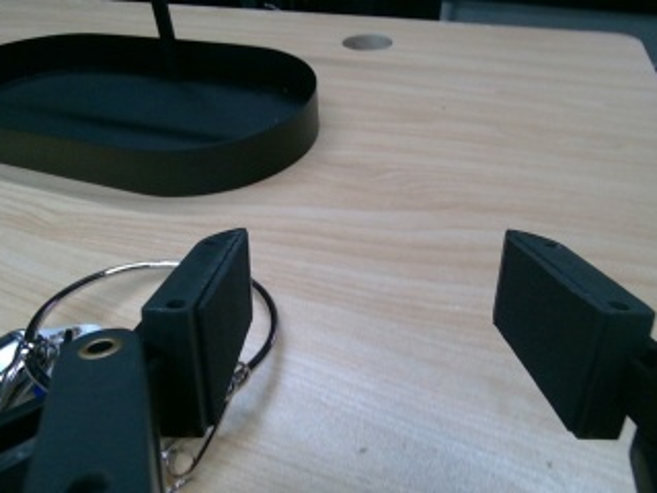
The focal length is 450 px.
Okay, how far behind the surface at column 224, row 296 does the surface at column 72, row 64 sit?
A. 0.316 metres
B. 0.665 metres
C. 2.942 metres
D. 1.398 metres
A. 0.316 metres
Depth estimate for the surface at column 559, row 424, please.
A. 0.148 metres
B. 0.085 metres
A. 0.148 metres
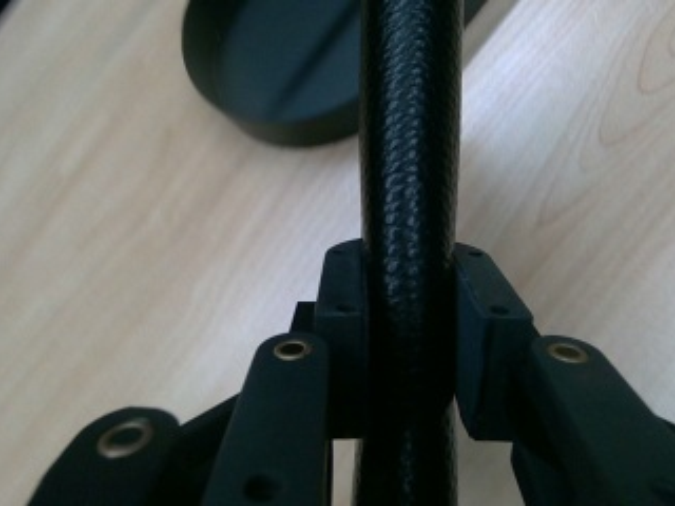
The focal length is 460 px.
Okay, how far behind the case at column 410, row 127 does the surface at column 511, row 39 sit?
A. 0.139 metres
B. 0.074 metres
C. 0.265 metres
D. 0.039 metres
A. 0.139 metres
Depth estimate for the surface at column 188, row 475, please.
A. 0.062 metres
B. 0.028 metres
A. 0.062 metres
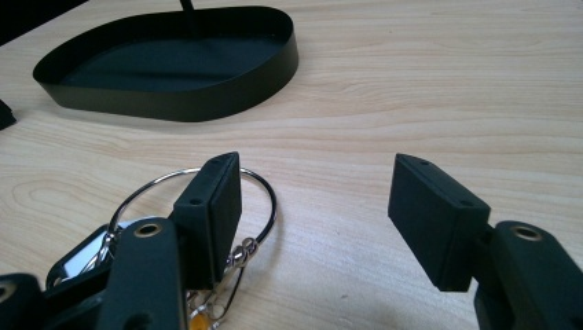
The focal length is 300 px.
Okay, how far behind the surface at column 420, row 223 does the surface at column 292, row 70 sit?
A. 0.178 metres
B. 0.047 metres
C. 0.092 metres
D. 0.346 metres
A. 0.178 metres
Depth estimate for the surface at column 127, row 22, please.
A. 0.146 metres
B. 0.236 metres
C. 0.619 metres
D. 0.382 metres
D. 0.382 metres
